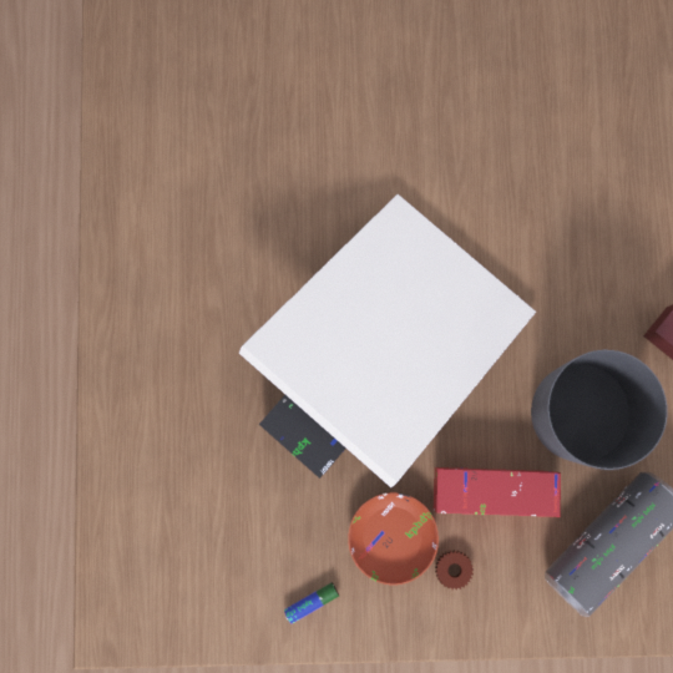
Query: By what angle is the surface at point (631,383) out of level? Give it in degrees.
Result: roughly 87 degrees
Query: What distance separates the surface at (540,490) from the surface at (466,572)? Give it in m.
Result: roughly 0.10m
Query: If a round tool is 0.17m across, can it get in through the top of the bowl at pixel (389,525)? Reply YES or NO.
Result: NO
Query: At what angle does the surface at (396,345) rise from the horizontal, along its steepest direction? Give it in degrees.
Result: roughly 23 degrees
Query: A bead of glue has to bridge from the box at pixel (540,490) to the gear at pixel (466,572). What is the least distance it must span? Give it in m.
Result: roughly 0.04m
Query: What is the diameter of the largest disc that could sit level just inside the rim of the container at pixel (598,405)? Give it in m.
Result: roughly 0.10m
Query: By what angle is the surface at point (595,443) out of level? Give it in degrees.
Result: roughly 0 degrees
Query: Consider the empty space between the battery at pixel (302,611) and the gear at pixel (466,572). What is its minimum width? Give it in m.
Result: roughly 0.09m
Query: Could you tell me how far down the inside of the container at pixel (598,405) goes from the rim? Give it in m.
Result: roughly 0.09m
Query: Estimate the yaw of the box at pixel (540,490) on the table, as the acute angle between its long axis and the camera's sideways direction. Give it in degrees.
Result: roughly 2 degrees
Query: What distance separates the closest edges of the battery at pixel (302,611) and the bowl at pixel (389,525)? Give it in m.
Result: roughly 0.03m
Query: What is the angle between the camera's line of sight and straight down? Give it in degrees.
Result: roughly 7 degrees
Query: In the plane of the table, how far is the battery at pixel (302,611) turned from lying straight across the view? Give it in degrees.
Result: roughly 29 degrees
